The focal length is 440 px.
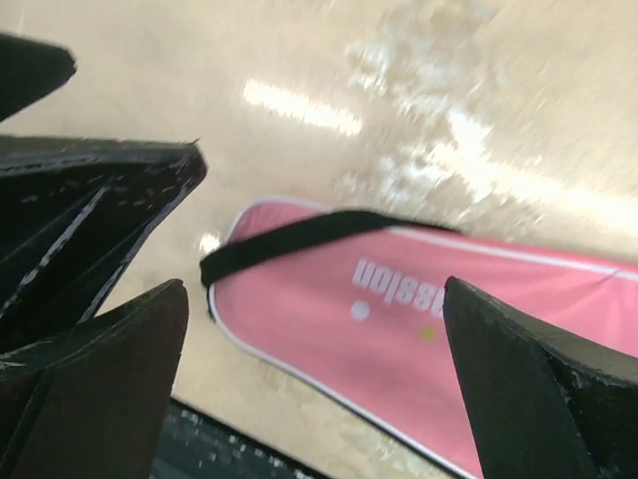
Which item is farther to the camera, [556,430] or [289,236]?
[289,236]

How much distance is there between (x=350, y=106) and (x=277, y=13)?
0.269 ft

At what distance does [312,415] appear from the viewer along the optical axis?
29.4cm

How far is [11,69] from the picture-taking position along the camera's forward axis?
167 mm

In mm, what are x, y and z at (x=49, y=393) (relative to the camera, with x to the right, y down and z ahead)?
(-45, 26, 73)

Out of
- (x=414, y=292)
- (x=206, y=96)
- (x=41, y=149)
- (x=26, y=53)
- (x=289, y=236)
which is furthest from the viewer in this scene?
(x=206, y=96)

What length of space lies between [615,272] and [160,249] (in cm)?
28.4

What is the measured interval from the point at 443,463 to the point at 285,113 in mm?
237

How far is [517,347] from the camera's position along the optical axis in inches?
3.69

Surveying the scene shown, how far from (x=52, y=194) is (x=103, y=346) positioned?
42mm

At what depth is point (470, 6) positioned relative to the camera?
25.9cm

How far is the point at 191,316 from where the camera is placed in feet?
1.031

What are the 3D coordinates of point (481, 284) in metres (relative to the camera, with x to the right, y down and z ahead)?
(0.088, 0.024, 0.237)

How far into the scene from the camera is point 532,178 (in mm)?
255

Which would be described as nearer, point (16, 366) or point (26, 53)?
point (16, 366)

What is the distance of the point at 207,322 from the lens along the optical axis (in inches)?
12.26

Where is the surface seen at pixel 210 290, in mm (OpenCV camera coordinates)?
(-69, 32, 280)

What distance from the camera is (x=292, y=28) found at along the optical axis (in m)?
0.288

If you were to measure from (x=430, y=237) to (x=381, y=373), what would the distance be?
0.082m

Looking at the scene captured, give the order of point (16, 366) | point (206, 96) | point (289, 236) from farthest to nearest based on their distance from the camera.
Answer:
1. point (206, 96)
2. point (289, 236)
3. point (16, 366)

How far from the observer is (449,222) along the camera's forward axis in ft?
0.878

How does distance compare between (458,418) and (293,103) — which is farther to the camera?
(293,103)

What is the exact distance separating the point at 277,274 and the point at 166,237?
101 mm
